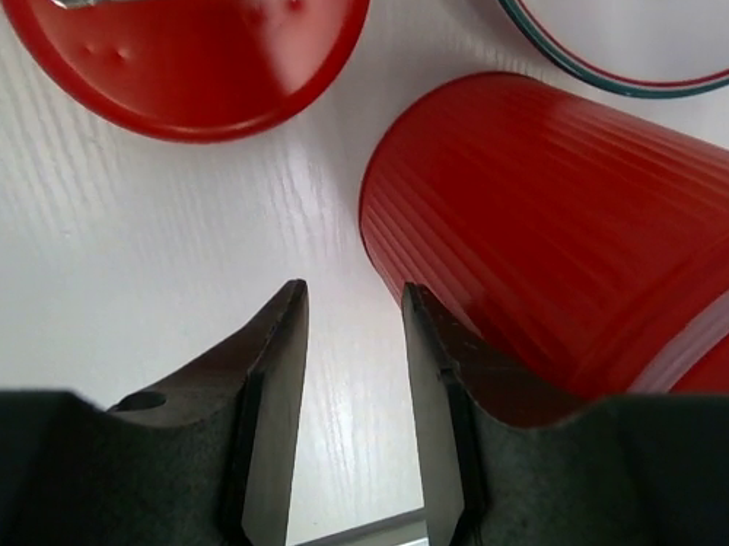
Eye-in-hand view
Question: Which direction, left or right, do you sweep the red lid to get it closer to the gripper, as the camera sees it?
Answer: right

Question: If you read the photo like a line of English text, does the red lid come before or after the middle?
Answer: before

Question: From which side should air be blown at the plate seen at [653, 0] to move it away from the photo's middle, right or left?
Answer: left

